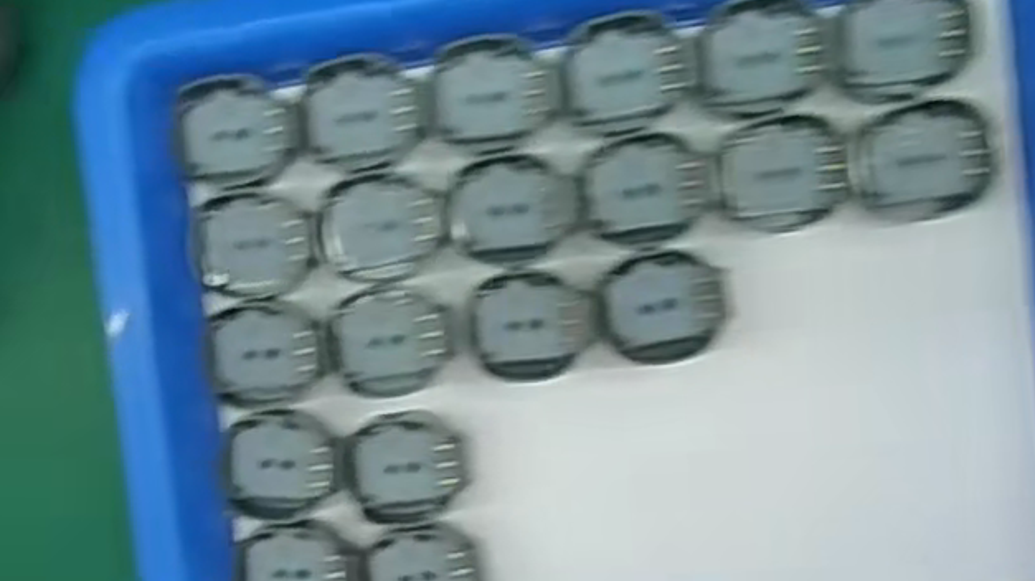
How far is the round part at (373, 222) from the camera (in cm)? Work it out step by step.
Opposite edges: (319, 229), (443, 229)
Real size ≈ 2.8 cm
Size in the image = 443 - 319 = 124 px
Focal length ≈ 1080 px
Depth = focal length · real size / size in the image = 1080 · 2.8 / 124 = 24.4 cm
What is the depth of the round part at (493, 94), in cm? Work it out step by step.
Opposite edges: (430, 94), (556, 94)
Real size ≈ 2.8 cm
Size in the image = 556 - 430 = 126 px
Depth = focal length · real size / size in the image = 1080 · 2.8 / 126 = 24.0 cm
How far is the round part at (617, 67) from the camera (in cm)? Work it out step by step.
Opposite edges: (561, 73), (688, 73)
Real size ≈ 2.8 cm
Size in the image = 688 - 561 = 127 px
Depth = focal length · real size / size in the image = 1080 · 2.8 / 127 = 23.8 cm
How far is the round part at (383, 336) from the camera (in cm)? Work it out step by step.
Opposite edges: (332, 342), (452, 342)
Real size ≈ 2.8 cm
Size in the image = 452 - 332 = 120 px
Depth = focal length · real size / size in the image = 1080 · 2.8 / 120 = 25.2 cm
